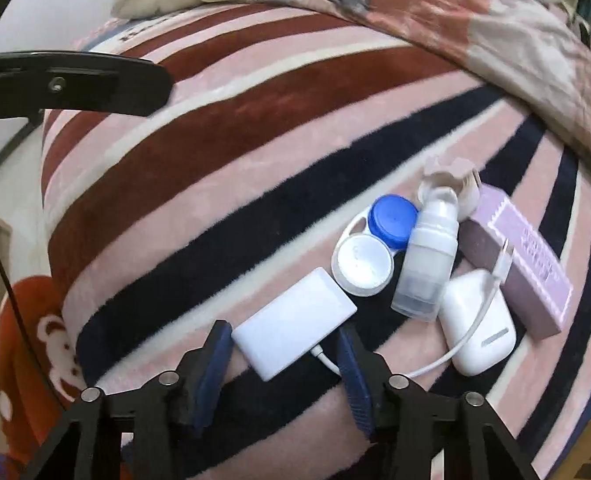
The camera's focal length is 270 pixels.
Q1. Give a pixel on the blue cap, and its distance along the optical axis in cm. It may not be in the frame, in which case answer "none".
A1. (x=393, y=221), 13.3 cm

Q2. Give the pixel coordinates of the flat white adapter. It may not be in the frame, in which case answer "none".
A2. (x=294, y=322)

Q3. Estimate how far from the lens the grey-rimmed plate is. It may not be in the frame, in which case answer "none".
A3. none

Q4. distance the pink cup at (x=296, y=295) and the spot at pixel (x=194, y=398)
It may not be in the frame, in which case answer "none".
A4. none

